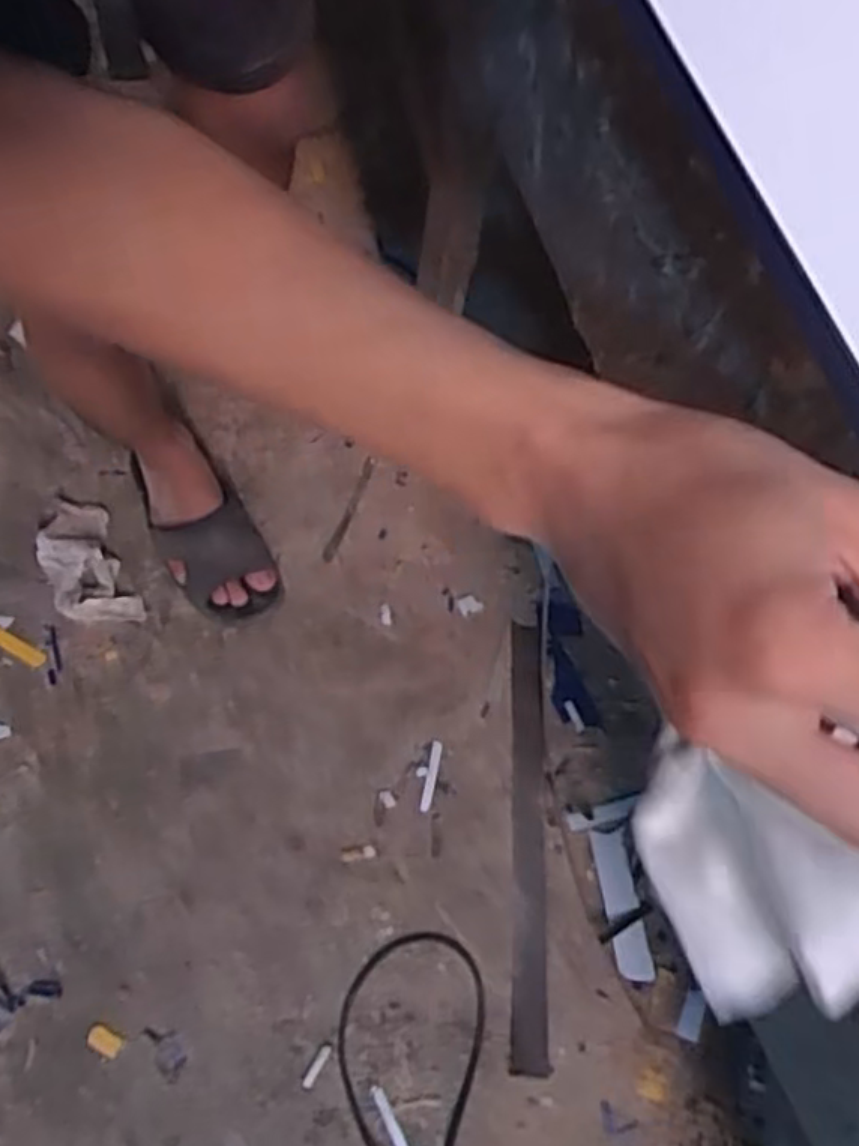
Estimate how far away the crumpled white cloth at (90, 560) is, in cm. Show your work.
Opposite edges: (56, 497), (106, 623)
True size ~ 16.0 cm
Apparent size = sqrt((106 - 56)**2 + (623 - 497)**2) = 136 px
Focal length ~ 970 px
Depth = focal length * true size / apparent size = 970 * 16.0 / 136 = 114.1 cm
